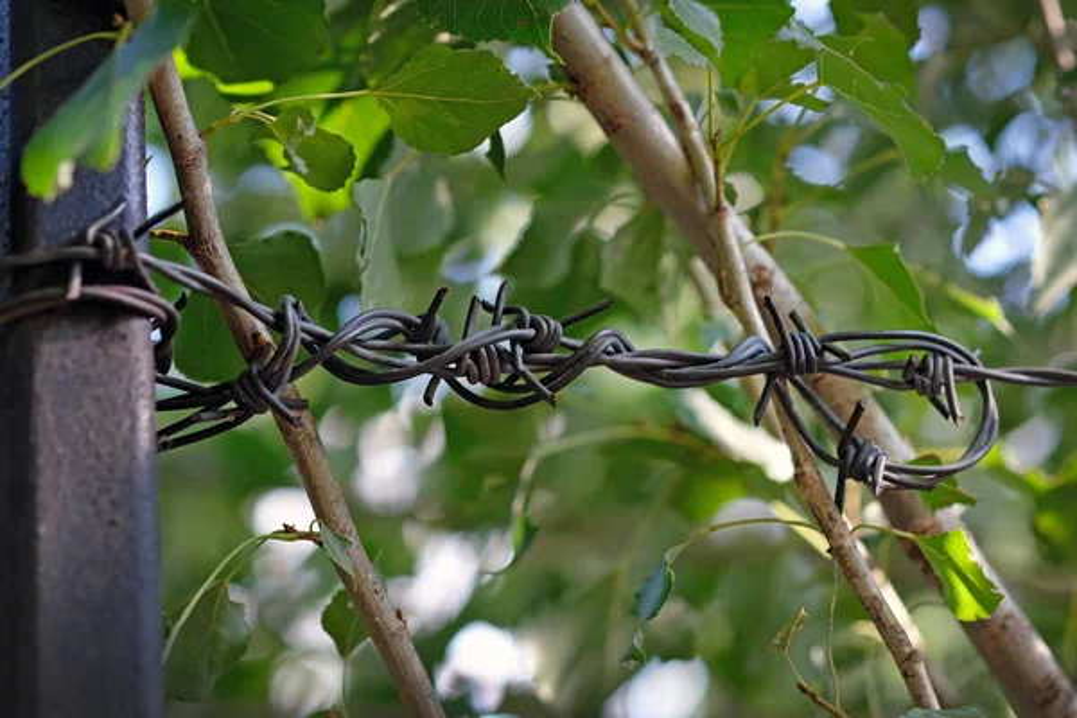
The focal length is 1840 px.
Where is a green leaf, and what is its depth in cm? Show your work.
Position in the image: (451, 99)
Edge pixels: (383, 106), (534, 90)
Size in pixels = √((534 − 383)² + (106 − 90)²) = 152 px
Actual size ≈ 5.1 cm
Depth = focal length × actual size / size in pixels = 1840 × 5.1 / 152 = 61.7 cm
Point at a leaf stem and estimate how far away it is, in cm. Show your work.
Position in the image: (273, 105)
Edge pixels: (200, 131), (372, 90)
Size in pixels = √((372 − 200)² + (131 − 90)²) = 177 px
Actual size ≈ 5.8 cm
Depth = focal length × actual size / size in pixels = 1840 × 5.8 / 177 = 60.3 cm
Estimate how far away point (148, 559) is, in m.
0.501
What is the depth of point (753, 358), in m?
0.621
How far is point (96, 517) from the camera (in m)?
0.495
